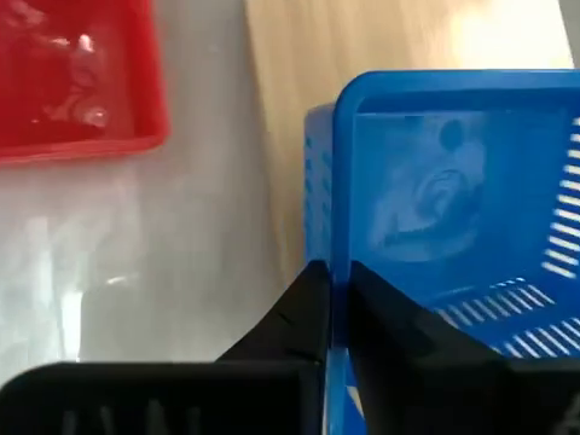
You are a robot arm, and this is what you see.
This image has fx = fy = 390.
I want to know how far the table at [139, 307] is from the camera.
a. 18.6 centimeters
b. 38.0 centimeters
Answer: a
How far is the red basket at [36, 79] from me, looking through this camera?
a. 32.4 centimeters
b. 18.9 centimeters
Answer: b
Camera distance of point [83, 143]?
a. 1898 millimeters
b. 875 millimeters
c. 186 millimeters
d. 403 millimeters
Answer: c
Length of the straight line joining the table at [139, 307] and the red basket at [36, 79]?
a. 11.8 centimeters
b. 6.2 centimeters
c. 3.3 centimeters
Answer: a
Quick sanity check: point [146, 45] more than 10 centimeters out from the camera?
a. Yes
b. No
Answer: a
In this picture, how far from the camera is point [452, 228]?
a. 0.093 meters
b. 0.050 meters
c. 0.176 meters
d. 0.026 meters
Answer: c
